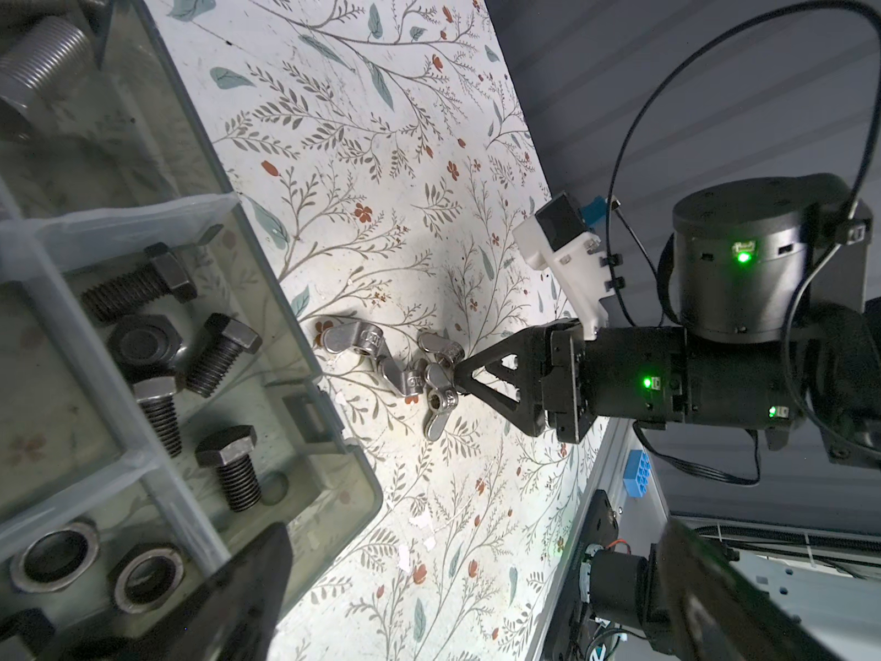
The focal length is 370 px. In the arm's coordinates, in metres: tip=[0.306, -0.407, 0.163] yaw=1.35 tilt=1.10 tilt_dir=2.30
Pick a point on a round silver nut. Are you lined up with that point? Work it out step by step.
Round silver nut: pixel (149, 572)
Going straight down, the gripper lands at: (248, 513)
Offset right in the picture ≈ -0.035 m
Offset up in the picture ≈ -0.017 m
Picture right, in the arm's axes = (cos(yaw), sin(yaw)) = (cos(1.35), sin(1.35)) = (0.219, 0.976)
Picture up, in the arm's axes = (-sin(yaw), cos(yaw)) = (-0.976, 0.219)
Move = offset right × picture right + offset up × picture up = -0.035 × (0.219, 0.976) + (-0.017) × (-0.976, 0.219) = (0.009, -0.038) m
Goal = tip + move = (0.306, -0.407) + (0.009, -0.038) = (0.315, -0.445) m
Length of the move = √(0.009² + (-0.038)²) = 0.039 m
Lined up (within 0.02 m)? 0.039 ≥ 0.02, so no
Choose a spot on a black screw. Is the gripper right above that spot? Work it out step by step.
Black screw: pixel (233, 338)
Going straight down, the gripper lands at: (248, 513)
Offset right in the picture ≈ -0.029 m
Offset up in the picture ≈ 0.071 m
Picture right, in the arm's axes = (cos(yaw), sin(yaw)) = (cos(1.35), sin(1.35)) = (0.219, 0.976)
Picture up, in the arm's axes = (-sin(yaw), cos(yaw)) = (-0.976, 0.219)
Move = offset right × picture right + offset up × picture up = -0.029 × (0.219, 0.976) + 0.071 × (-0.976, 0.219) = (-0.076, -0.013) m
Goal = tip + move = (0.306, -0.407) + (-0.076, -0.013) = (0.230, -0.420) m
Length of the move = √((-0.076)² + (-0.013)²) = 0.077 m
Lined up (within 0.02 m)? 0.077 ≥ 0.02, so no
